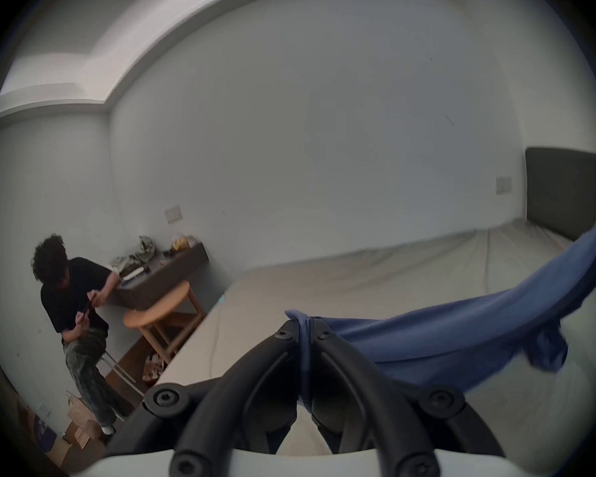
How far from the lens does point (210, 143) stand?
3.115ft

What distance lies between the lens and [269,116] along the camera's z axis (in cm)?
84.4

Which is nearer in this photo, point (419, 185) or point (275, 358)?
point (275, 358)

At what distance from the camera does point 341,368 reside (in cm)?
6.4

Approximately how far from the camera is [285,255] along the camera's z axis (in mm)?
1096

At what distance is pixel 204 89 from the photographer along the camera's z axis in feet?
2.741

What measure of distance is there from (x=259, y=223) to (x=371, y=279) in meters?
0.665

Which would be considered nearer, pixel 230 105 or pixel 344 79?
pixel 344 79

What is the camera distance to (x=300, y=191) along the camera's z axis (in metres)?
0.952

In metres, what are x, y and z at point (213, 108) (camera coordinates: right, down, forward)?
(-0.496, -0.757, 0.872)

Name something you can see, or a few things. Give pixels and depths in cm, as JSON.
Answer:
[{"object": "round wooden stool", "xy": [160, 312], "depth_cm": 67.8}, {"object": "dark desk", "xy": [164, 277], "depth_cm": 85.3}]

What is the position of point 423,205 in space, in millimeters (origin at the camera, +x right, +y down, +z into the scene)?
(653, -172, 838)

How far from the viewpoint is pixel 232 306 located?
0.811m

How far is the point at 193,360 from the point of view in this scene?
51.2 cm

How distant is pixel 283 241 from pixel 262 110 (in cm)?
72.8

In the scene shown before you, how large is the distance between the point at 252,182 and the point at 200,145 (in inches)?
16.68

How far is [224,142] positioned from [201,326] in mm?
949
